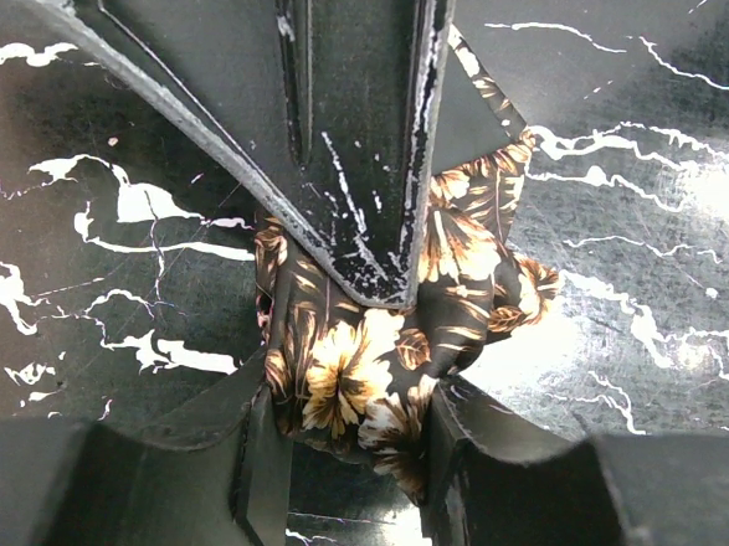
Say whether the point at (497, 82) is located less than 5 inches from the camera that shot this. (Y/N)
N.
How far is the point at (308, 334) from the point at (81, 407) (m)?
That's roughly 0.094 metres.
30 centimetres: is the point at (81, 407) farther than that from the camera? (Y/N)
N.
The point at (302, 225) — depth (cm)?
The point at (302, 225) sits about 9.5 centimetres away.
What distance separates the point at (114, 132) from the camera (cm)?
The depth is 15.8 centimetres.
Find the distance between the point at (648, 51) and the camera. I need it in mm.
That's 183 millimetres.
